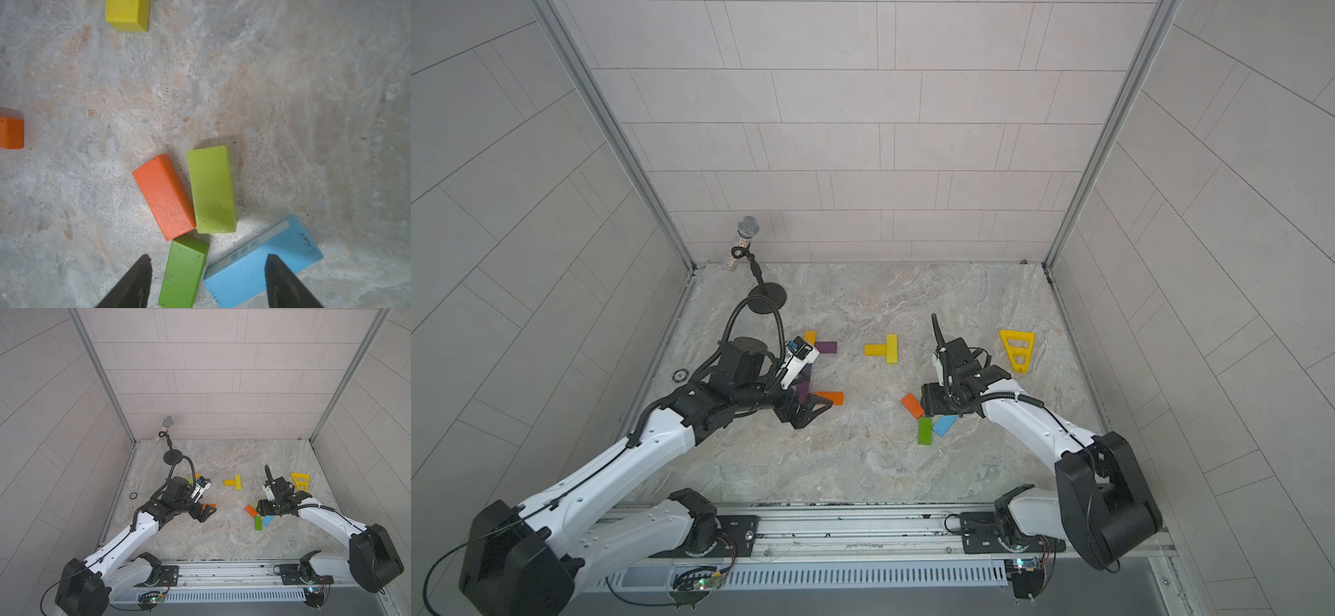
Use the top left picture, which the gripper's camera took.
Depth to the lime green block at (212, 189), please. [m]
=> About 0.128 m
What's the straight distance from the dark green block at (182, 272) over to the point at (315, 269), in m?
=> About 0.106 m
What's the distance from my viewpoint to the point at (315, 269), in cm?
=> About 12.8 cm
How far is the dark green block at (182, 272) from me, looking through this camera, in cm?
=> About 13.9 cm
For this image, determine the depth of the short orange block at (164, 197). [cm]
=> About 13.8 cm
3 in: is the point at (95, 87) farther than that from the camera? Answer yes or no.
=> Yes
